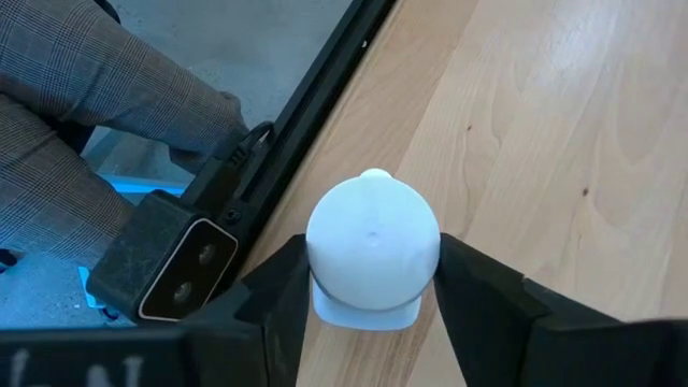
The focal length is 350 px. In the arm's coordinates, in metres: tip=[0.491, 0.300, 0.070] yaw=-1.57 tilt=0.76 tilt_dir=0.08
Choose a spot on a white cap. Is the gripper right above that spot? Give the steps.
White cap: at (374, 249)
Where the gripper would land: (376, 253)
Offset right in the picture ≈ 0.000 m
Offset up in the picture ≈ -0.001 m
Picture right, in the arm's axes = (cos(yaw), sin(yaw)) = (cos(-1.57), sin(-1.57)) = (0.001, -1.000)
Picture up, in the arm's axes = (-sin(yaw), cos(yaw)) = (1.000, 0.001)
Move = offset right * picture right + offset up * picture up = 0.000 * (0.001, -1.000) + (-0.001) * (1.000, 0.001) = (-0.001, 0.000) m
New position = tip + move = (0.491, 0.300) + (-0.001, 0.000) = (0.490, 0.300) m
Length of the move = sqrt((-0.001)^2 + 0.000^2) = 0.001 m
Lined up (within 0.02 m)? 0.001 < 0.02, so yes
